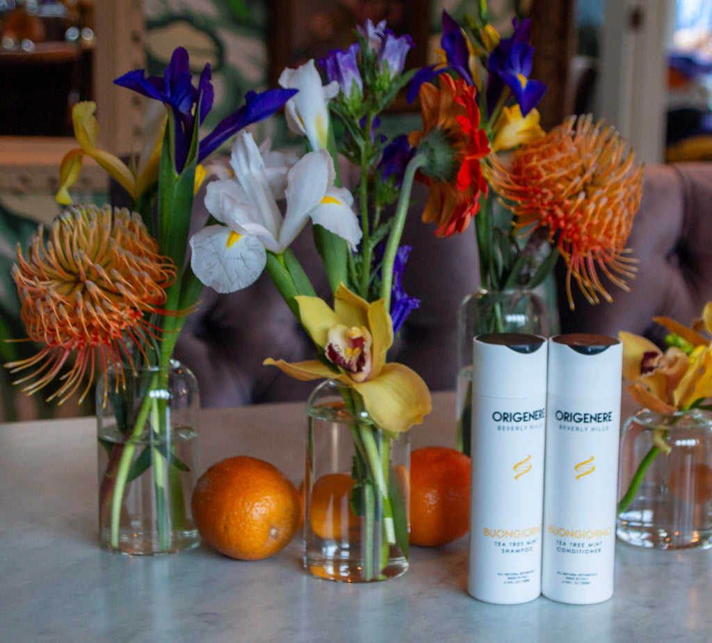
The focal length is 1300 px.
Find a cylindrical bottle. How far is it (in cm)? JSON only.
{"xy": [506, 468], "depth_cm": 84.8}
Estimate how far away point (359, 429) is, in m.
0.888
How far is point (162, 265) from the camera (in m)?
0.871
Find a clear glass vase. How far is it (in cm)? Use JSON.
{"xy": [354, 491], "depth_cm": 89.4}
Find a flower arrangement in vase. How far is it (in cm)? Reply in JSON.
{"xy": [130, 304], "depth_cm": 86.1}
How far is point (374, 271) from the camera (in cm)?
90.9
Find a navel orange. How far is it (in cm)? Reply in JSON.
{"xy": [246, 508], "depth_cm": 91.6}
